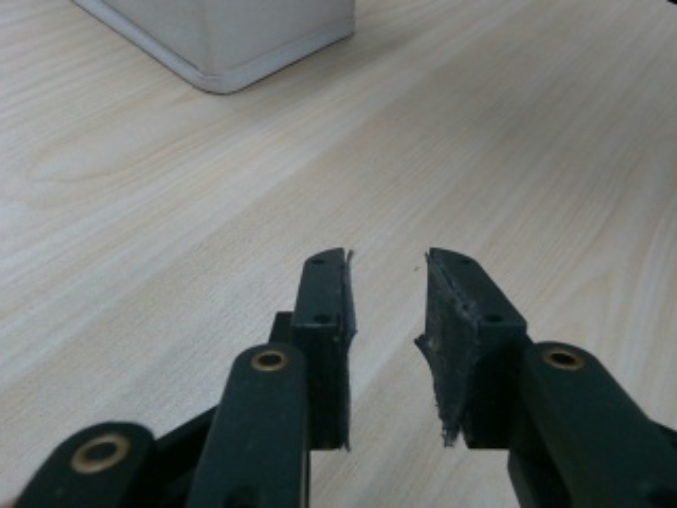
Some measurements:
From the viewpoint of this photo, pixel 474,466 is 136 millimetres away.
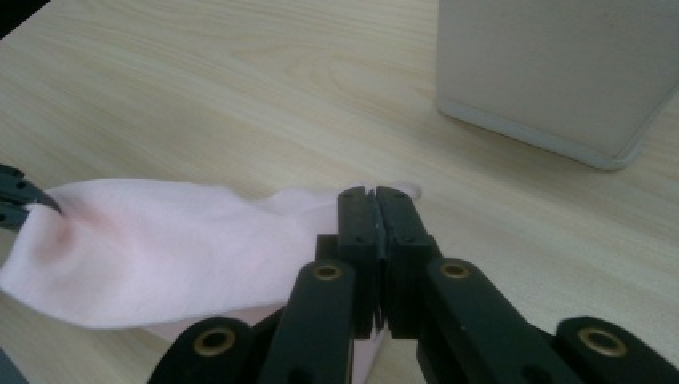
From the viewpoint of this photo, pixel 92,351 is 189 millimetres away.
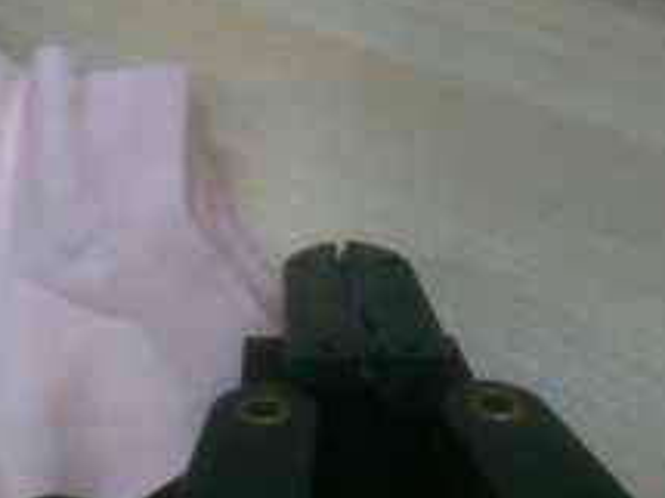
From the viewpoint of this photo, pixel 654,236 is 117 millimetres away.
